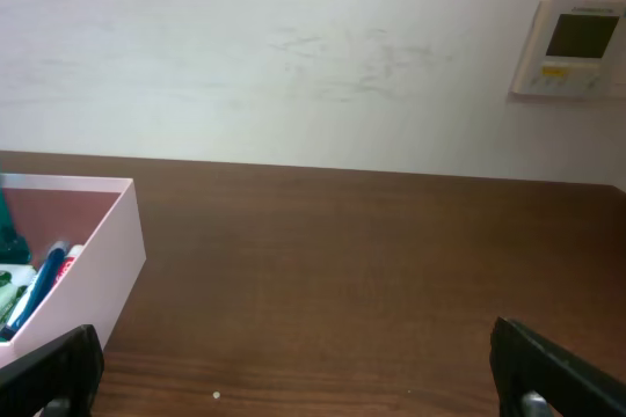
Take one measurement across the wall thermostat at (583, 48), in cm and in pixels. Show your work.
Actual size ≈ 13.5 cm
Opposite edges: (525, 45), (625, 51)
Size in pixels = √((625 − 525)² + (51 − 45)²) = 100 px
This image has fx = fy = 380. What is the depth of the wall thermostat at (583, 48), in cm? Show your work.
Distance from the camera = focal length × actual size / size in pixels = 380 × 13.5 / 100 = 51.3 cm
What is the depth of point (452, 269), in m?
0.404
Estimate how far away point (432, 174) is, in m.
0.623
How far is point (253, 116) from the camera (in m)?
0.584
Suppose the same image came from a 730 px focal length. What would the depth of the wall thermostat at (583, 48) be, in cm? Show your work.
Distance from the camera = focal length × actual size / size in pixels = 730 × 13.5 / 100 = 98.5 cm
